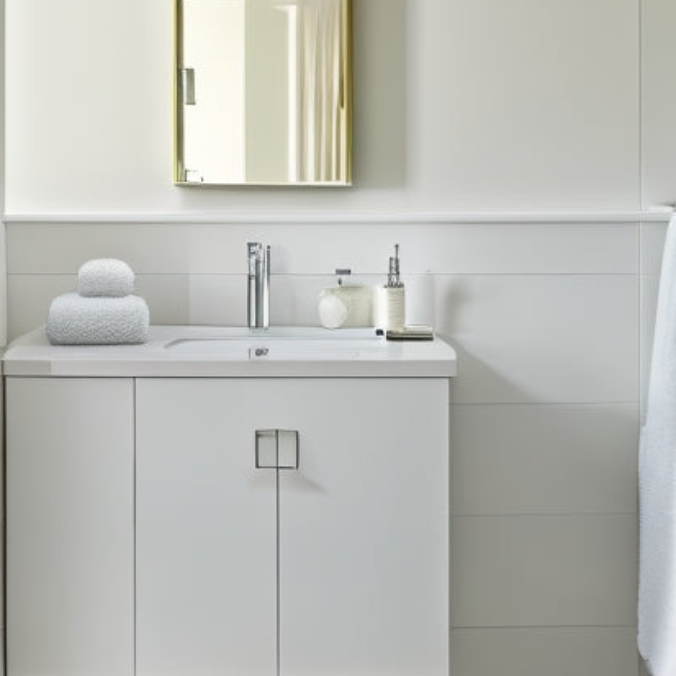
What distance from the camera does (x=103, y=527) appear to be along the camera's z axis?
2.54 metres

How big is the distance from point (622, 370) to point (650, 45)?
73cm

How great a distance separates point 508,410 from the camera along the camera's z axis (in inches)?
113

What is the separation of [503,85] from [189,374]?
3.27ft

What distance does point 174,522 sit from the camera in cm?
253

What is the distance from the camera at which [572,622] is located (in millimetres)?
2922

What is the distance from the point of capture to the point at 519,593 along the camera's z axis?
9.53 feet

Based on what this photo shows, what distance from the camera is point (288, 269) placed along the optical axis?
288 centimetres

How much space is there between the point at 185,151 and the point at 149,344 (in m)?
0.46

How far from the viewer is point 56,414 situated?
2531 millimetres

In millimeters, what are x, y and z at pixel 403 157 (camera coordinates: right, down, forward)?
(147, -405, 2899)

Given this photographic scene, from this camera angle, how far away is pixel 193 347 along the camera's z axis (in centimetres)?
268

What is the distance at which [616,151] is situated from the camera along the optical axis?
291 centimetres

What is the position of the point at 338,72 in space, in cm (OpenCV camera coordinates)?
(0, -59, 285)

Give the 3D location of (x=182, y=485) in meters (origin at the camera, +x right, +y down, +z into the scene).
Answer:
(-0.30, 0.29, 2.53)

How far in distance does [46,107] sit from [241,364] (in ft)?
2.68

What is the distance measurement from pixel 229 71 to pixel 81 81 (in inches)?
13.4

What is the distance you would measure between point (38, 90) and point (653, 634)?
1769 millimetres
